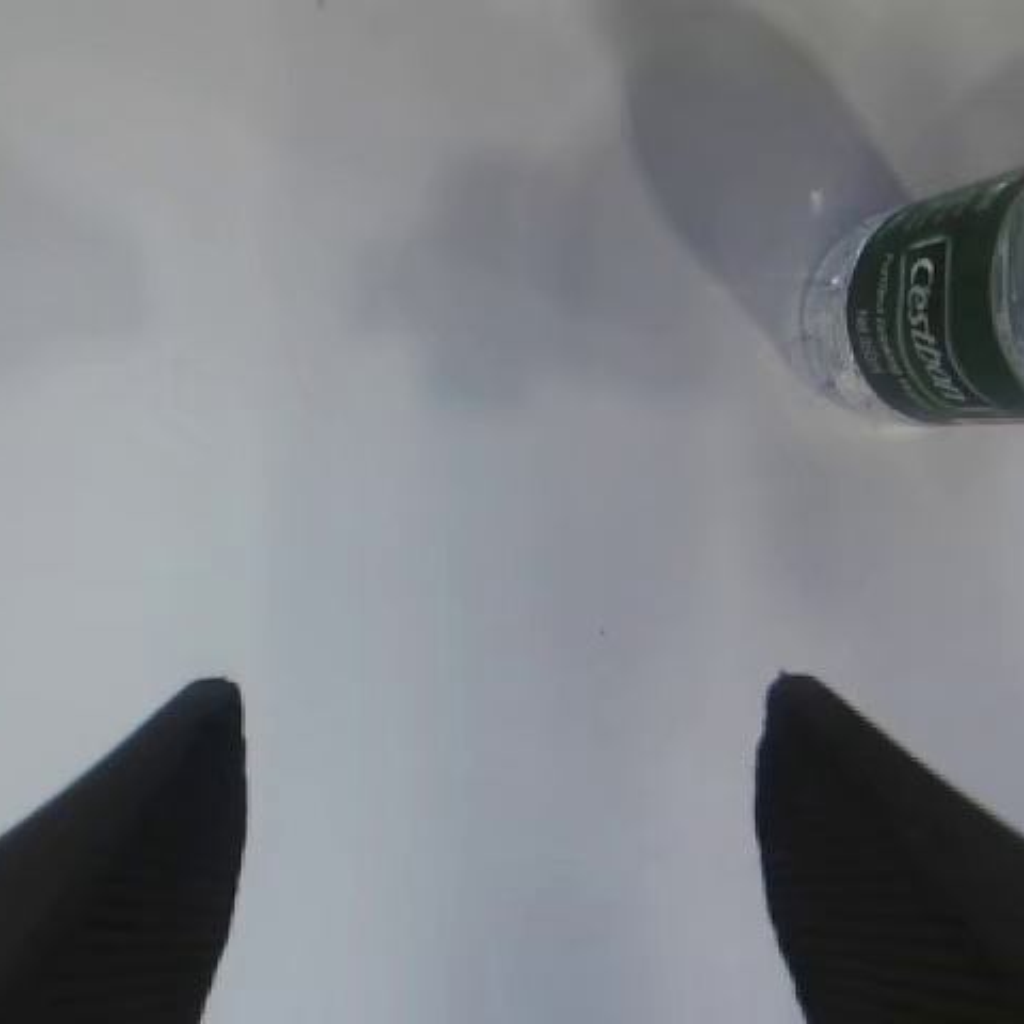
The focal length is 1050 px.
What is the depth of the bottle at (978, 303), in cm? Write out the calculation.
Real span ~ 5.4 cm
Edge pixels: (977, 184), (979, 420)
Span in pixels = sqrt((979 - 977)**2 + (420 - 184)**2) = 236 px
Depth = focal length * real span / span in pixels = 1050 * 5.4 / 236 = 24.0 cm
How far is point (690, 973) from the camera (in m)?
0.298
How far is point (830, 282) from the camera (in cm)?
28.4
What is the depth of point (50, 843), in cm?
8.3
